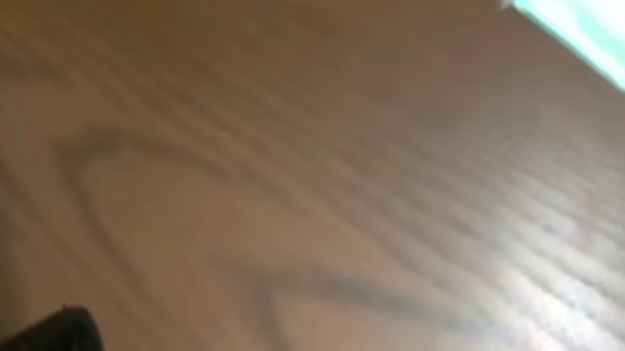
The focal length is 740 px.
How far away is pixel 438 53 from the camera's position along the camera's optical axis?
0.740 feet

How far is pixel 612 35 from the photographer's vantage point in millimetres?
179

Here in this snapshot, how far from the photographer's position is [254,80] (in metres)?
0.273

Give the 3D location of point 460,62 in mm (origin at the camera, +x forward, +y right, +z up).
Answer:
(221, 46, 35)

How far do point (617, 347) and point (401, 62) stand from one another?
10.9cm

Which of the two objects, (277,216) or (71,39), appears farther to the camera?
(71,39)

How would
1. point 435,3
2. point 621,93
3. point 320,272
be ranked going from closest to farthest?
point 621,93 < point 435,3 < point 320,272

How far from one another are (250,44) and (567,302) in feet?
0.466

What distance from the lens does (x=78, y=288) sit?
0.356 meters

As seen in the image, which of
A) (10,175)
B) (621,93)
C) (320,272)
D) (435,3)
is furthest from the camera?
(10,175)

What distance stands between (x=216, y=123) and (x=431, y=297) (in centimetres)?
10.6

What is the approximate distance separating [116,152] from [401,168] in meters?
0.137

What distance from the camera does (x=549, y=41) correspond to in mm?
203

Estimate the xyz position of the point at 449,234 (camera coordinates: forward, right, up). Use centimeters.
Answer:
(23.5, 4.4, -1.9)

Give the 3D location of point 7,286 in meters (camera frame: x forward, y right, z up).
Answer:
(0.389, -0.140, -0.051)

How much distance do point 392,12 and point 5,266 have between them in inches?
9.69

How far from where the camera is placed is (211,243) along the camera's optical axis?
0.987ft

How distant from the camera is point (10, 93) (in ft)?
1.193

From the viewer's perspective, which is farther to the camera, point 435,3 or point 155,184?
point 155,184

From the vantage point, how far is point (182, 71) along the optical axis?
29.5cm

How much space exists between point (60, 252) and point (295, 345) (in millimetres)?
132

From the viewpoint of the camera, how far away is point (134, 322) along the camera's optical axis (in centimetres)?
33.7

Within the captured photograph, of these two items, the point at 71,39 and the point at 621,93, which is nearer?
the point at 621,93
